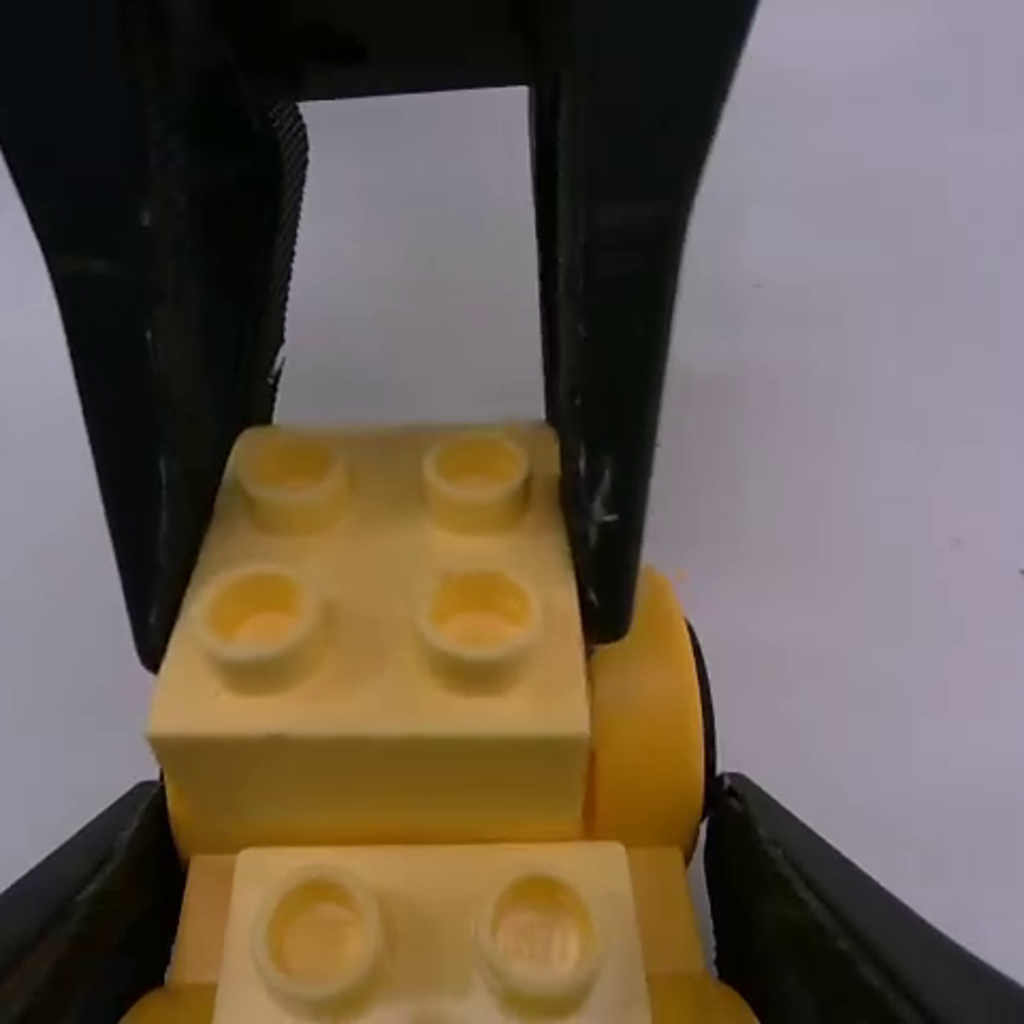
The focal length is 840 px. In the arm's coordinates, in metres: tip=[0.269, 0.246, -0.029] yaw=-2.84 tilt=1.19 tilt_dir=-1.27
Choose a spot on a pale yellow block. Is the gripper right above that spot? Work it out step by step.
Pale yellow block: at (510, 929)
Where the gripper would land: (446, 828)
Offset right in the picture ≈ 0.006 m
Offset up in the picture ≈ -0.019 m
Picture right, in the arm's axes = (cos(yaw), sin(yaw)) = (cos(-2.84), sin(-2.84)) = (-0.955, -0.297)
Picture up, in the arm's axes = (-sin(yaw), cos(yaw)) = (0.297, -0.955)
Move = offset right · picture right + offset up · picture up = 0.006 · (-0.955, -0.297) + (-0.019) · (0.297, -0.955) = (-0.011, 0.016) m
New position = tip + move = (0.269, 0.246) + (-0.011, 0.016) = (0.258, 0.262) m
Distance to move = √((-0.011)² + 0.016²) = 0.019 m
Lined up (within 0.02 m)? 0.019 < 0.02, so yes
